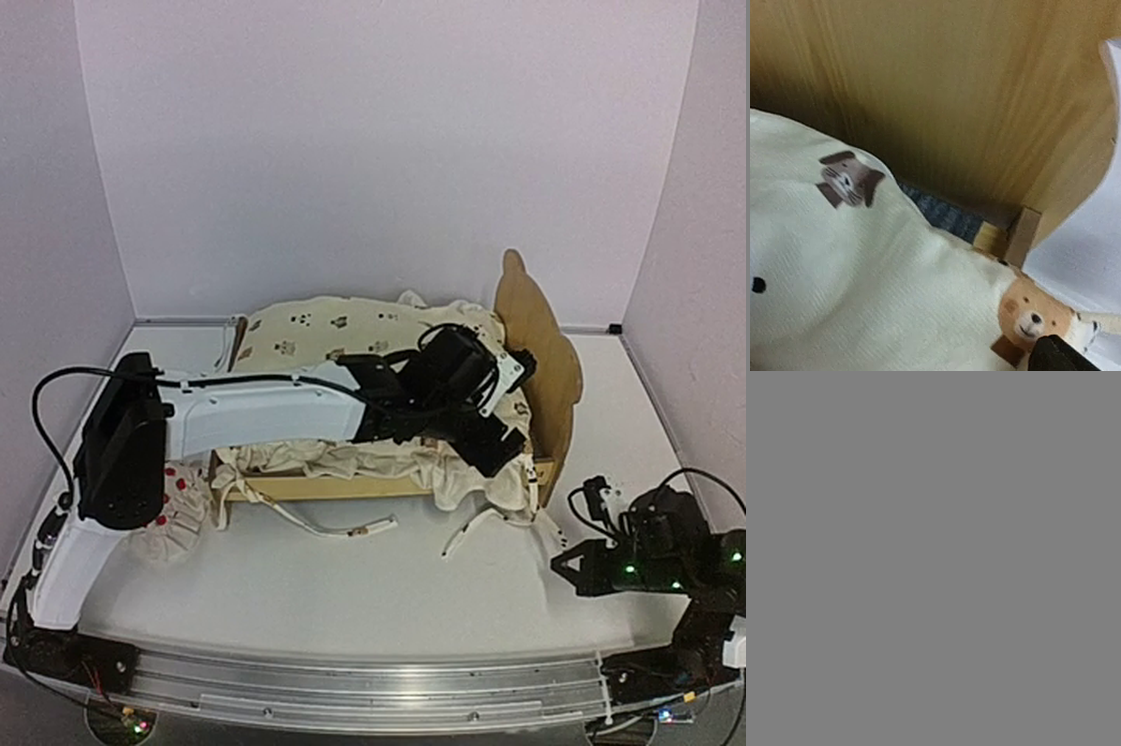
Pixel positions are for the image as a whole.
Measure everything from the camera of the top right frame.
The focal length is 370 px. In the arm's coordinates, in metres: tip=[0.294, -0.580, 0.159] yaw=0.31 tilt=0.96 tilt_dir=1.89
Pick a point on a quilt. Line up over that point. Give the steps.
Quilt: at (772, 246)
Where the gripper would land: (887, 362)
Offset right in the image ≈ -0.036 m
Offset up in the image ≈ 0.034 m
Image right, in the arm's axes = (cos(yaw), sin(yaw)) = (cos(0.31), sin(0.31)) = (0.952, 0.305)
Image up, in the arm's axes = (-sin(yaw), cos(yaw)) = (-0.305, 0.952)
Move = offset right × image right + offset up × image up = -0.036 × (0.952, 0.305) + 0.034 × (-0.305, 0.952) = (-0.045, 0.021) m
New position = tip + move = (0.294, -0.580) + (-0.045, 0.021) = (0.249, -0.559) m
Distance to move = √((-0.045)² + 0.021²) = 0.050 m
Lined up before the move (within 0.02 m)? 0.050 ≥ 0.02, so no
